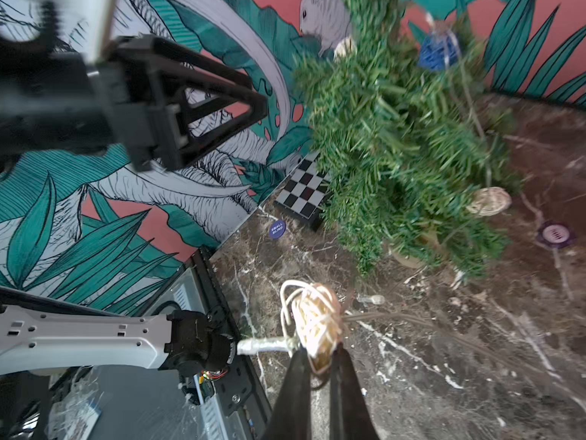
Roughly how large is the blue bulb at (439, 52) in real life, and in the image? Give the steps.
Actual size ≈ 3.2 cm
Opposite edges: (438, 31), (440, 70)
Apparent size = √((440 − 438)² + (70 − 31)²) = 39 px
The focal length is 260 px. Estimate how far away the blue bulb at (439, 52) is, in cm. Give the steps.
Depth = focal length × actual size ÷ apparent size = 260 × 3.2 ÷ 39 = 21.3 cm
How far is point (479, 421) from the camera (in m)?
0.314
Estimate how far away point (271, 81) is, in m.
0.623
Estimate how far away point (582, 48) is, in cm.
40.9
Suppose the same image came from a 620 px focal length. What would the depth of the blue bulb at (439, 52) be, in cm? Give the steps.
Depth = focal length × actual size ÷ apparent size = 620 × 3.2 ÷ 39 = 50.9 cm
